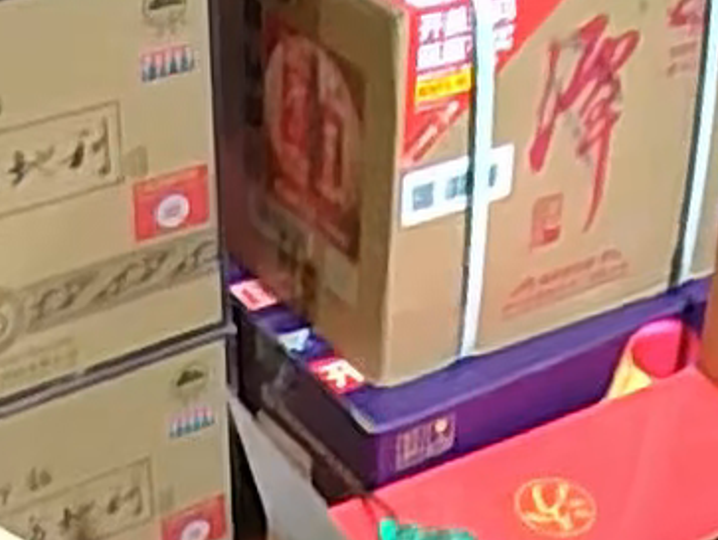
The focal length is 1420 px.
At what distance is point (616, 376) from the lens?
1078 millimetres

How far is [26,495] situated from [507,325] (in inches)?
14.93

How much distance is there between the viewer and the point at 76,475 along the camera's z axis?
1.074m

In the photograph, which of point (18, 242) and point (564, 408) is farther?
point (564, 408)

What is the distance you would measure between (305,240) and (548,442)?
0.762ft

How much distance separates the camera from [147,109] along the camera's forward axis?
38.18 inches

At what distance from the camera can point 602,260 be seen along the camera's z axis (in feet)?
3.533

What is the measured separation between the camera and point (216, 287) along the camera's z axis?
3.524 ft

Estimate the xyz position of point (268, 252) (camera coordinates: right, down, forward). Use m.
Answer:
(-0.072, -0.014, 1.125)

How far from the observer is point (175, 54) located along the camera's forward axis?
966mm

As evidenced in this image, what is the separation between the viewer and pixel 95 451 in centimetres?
107.4

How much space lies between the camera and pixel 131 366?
106.3 centimetres

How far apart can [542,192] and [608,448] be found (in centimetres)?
20.8

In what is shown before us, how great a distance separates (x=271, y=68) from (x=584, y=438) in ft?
1.177

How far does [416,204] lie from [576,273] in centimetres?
17.8

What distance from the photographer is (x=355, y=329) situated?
1.042m

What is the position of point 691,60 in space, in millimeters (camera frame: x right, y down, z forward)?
(235, -149, 1021)

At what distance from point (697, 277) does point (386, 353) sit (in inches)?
10.54

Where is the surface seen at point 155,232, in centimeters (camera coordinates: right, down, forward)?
(-14.7, -2.7, 101.8)

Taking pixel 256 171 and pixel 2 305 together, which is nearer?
pixel 2 305
